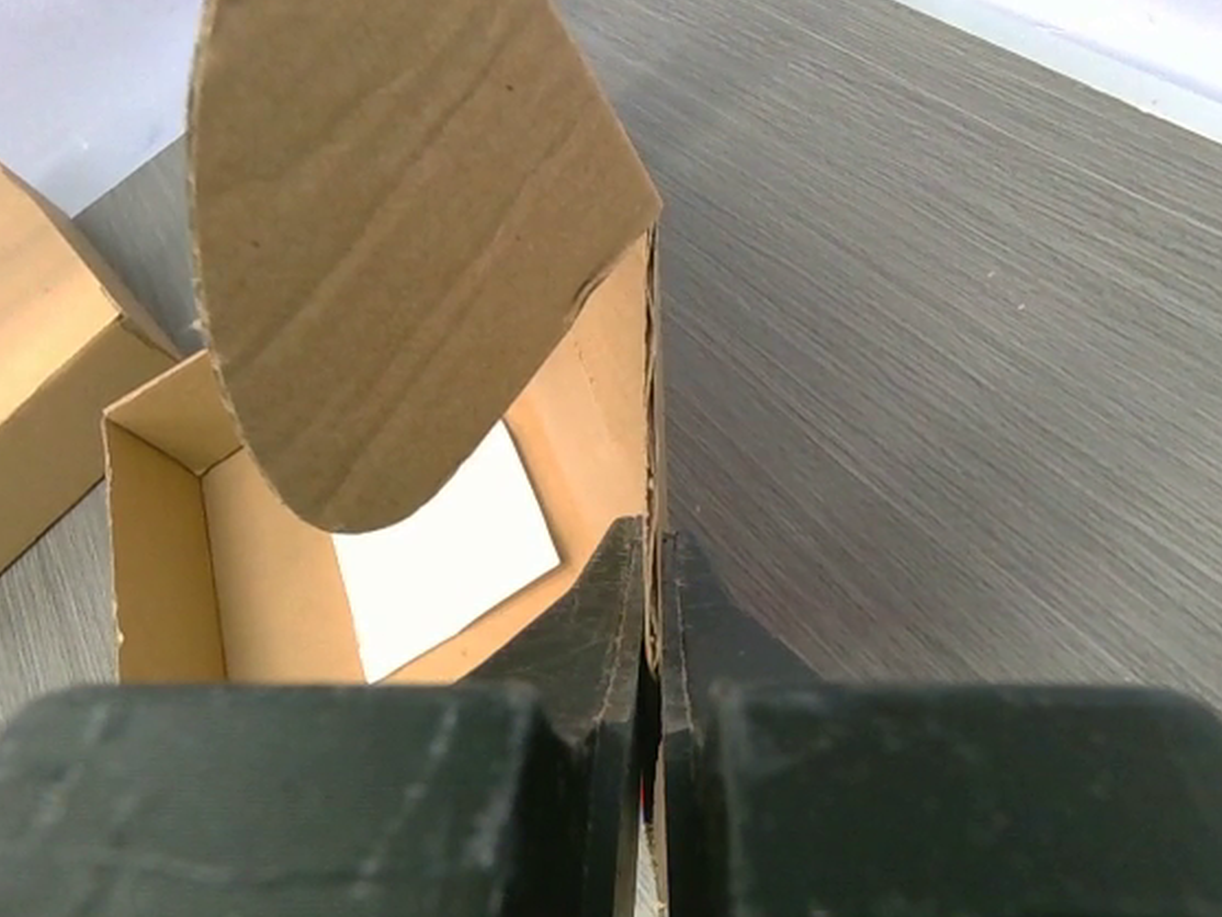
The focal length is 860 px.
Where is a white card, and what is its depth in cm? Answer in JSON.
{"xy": [426, 575], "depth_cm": 36.8}
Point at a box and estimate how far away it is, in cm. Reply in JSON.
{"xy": [60, 341], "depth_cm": 43.2}
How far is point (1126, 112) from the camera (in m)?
0.373
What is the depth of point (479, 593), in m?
0.356
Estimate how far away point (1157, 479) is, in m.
0.297
